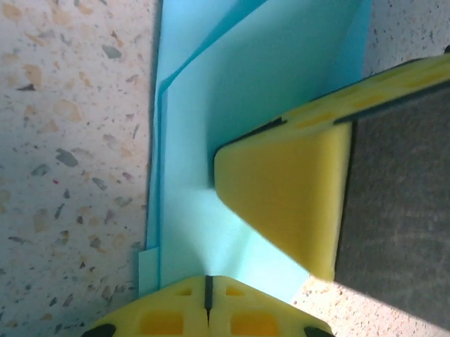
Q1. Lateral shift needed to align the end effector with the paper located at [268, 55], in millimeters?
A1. Just about 18 millimeters right.

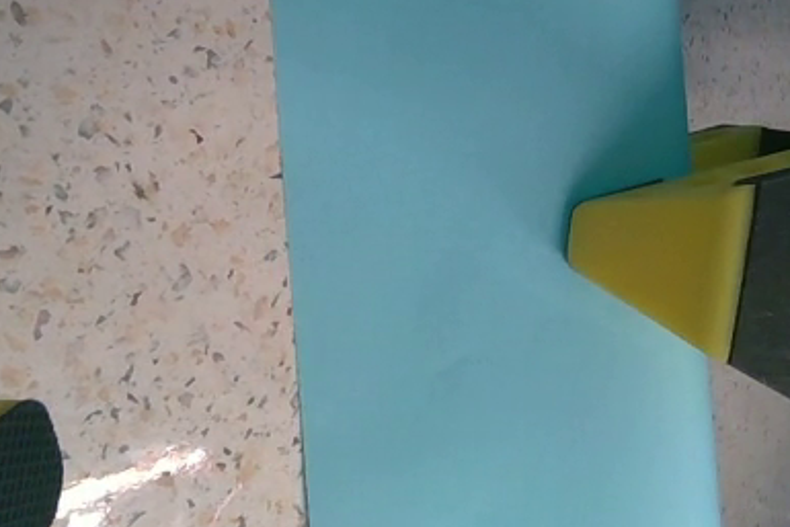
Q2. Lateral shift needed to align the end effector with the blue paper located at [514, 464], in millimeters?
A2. Just about 18 millimeters right.

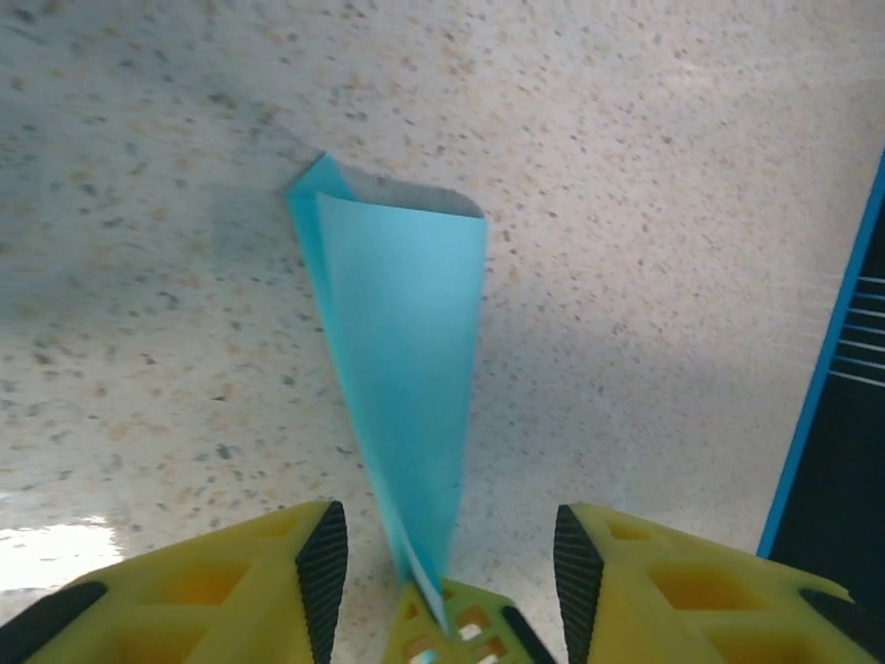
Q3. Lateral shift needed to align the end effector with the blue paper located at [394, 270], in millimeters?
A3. Just about 19 millimeters left.

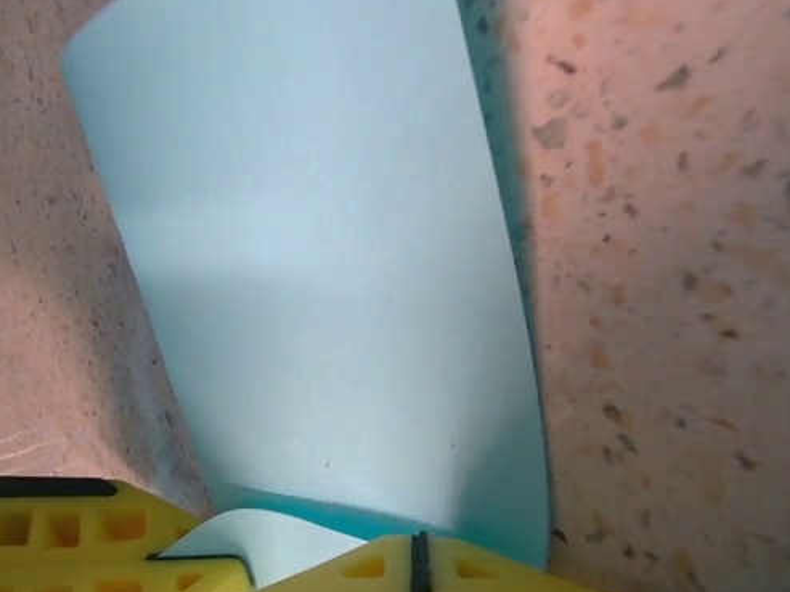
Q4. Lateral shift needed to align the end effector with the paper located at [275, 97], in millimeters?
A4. Just about 23 millimeters left.

